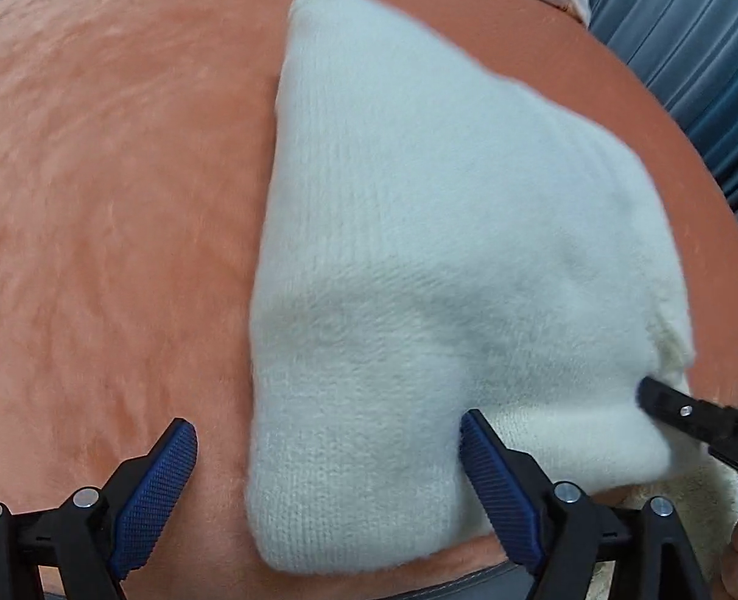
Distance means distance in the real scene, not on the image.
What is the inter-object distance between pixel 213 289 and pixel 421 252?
8.7cm

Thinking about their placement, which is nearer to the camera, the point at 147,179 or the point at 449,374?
the point at 449,374

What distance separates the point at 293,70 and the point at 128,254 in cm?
11.7

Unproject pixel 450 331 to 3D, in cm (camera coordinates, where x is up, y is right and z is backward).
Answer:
(-1.0, 2.6, -11.6)

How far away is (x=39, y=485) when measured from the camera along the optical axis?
8.7 cm

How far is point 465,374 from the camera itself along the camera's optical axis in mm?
119

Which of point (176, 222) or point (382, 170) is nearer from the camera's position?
point (382, 170)

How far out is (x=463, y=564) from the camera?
0.127m

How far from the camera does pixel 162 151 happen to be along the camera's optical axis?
6.66 inches

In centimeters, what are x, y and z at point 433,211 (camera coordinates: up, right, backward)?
(2.9, 2.2, -12.2)

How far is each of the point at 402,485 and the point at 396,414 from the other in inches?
0.87

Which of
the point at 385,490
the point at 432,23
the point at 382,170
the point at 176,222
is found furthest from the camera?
the point at 432,23

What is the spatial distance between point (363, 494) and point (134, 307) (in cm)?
11.4

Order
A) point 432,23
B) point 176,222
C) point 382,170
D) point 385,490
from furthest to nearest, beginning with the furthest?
1. point 432,23
2. point 176,222
3. point 382,170
4. point 385,490

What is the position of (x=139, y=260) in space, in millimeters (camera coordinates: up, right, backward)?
(18, -99, -140)

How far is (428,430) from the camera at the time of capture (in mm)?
108

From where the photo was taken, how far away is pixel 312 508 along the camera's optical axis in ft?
0.307

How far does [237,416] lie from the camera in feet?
0.417

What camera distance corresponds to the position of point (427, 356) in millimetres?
111

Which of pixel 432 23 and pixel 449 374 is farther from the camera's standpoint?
pixel 432 23

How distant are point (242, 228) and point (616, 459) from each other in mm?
207

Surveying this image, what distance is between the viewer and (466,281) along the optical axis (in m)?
0.119
